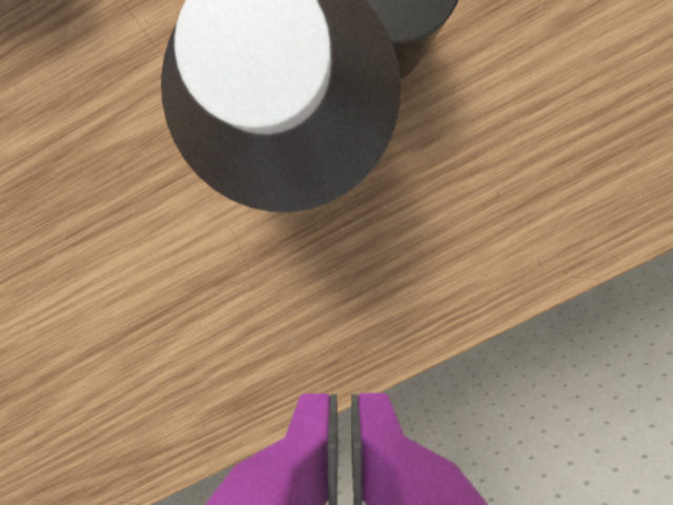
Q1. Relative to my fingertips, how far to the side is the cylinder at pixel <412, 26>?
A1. right: 24 mm

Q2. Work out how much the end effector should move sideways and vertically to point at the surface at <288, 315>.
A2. left: 30 mm and up: 6 mm

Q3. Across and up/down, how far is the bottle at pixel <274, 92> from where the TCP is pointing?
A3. left: 14 mm and up: 93 mm

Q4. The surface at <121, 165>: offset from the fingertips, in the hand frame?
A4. left: 115 mm, up: 86 mm and forward: 98 mm

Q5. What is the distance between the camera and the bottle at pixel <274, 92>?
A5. 87 mm

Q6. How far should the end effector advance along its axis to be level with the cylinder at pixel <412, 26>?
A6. 31 mm

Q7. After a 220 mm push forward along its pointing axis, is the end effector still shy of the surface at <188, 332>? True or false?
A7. false

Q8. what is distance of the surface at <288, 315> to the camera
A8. 240 mm

